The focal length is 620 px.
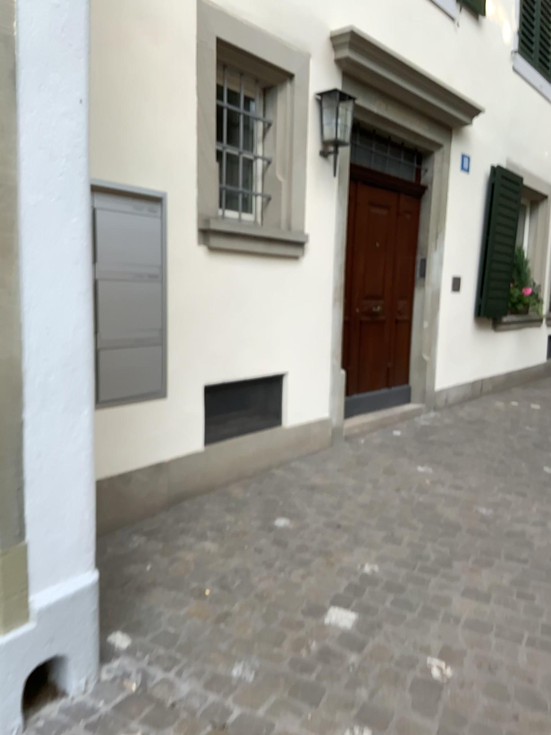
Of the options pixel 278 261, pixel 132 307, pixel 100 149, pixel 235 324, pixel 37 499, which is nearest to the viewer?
pixel 37 499

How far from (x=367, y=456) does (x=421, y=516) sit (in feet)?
3.68

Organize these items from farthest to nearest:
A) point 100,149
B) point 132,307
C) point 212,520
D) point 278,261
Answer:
point 278,261, point 212,520, point 132,307, point 100,149

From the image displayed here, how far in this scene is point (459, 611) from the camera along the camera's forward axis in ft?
8.05

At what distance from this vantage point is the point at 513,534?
129 inches

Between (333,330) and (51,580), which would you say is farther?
(333,330)

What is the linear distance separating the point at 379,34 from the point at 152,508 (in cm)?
367

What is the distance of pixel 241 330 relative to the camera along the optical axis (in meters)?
3.63

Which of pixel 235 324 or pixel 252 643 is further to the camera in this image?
pixel 235 324

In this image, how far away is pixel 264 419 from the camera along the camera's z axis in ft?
12.8

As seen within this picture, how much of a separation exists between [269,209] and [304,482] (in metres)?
1.72

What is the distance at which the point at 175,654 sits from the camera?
6.85ft

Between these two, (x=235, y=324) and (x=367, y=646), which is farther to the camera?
(x=235, y=324)

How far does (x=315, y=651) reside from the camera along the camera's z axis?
2.14m

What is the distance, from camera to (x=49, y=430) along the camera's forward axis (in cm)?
168

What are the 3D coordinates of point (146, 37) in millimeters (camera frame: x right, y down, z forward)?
(-597, -1501, 2873)

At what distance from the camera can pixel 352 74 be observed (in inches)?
166

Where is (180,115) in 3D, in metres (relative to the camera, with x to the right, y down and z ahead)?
(-0.47, -1.22, 3.07)

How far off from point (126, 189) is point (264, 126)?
128cm

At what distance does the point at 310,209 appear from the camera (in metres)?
4.09

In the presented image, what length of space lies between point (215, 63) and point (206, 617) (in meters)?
2.80

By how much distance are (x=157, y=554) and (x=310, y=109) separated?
284cm

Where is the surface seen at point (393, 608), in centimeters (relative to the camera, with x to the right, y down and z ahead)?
(47, 99, 244)
